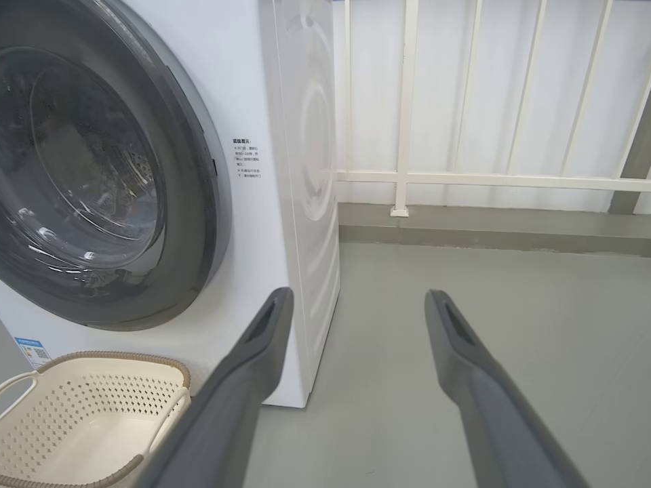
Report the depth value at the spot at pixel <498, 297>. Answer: Roughly 36.1 in.
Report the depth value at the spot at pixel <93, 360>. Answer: Roughly 24.2 in.
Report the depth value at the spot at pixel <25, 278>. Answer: Roughly 21.0 in.
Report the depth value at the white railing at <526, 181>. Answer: Roughly 45.2 in.
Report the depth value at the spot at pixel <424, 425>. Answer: Roughly 22.9 in.
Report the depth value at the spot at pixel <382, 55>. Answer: Roughly 43.2 in.
